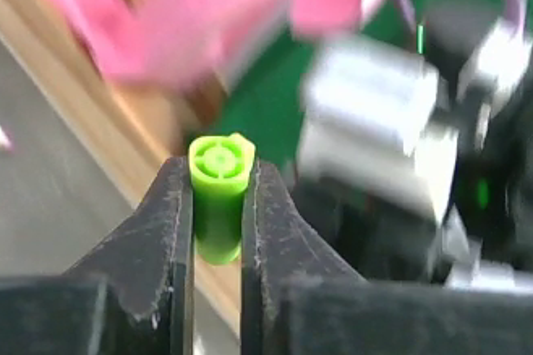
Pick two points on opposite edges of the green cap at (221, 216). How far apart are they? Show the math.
Real size ≈ 2.7 cm
Endpoints: (221, 135), (221, 263)
Size in the image = 263 − 135 = 128 px
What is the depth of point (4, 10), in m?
0.519
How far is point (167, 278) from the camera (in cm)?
8.0
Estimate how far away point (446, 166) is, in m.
0.223
